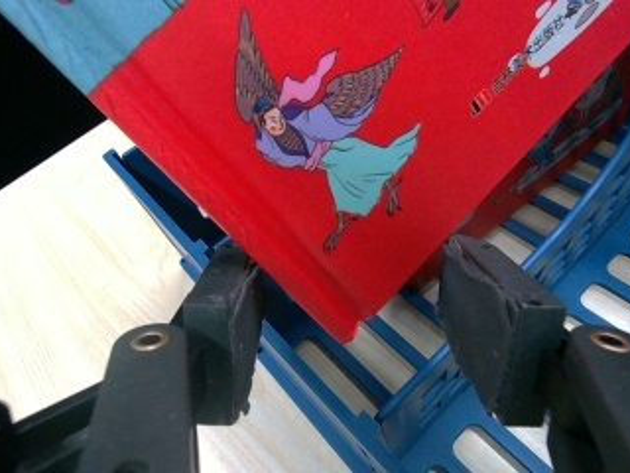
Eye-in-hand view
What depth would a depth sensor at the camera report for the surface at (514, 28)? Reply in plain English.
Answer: That's 9.3 cm.
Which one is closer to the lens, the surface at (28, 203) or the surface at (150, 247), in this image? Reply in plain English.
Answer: The surface at (150, 247), by the look of it.
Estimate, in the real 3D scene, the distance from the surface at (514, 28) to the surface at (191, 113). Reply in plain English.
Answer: It comes to 7.2 cm.
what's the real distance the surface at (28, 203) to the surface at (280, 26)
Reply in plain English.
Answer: ~34.6 cm
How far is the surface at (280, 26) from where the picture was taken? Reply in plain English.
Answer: That's 7.5 cm.
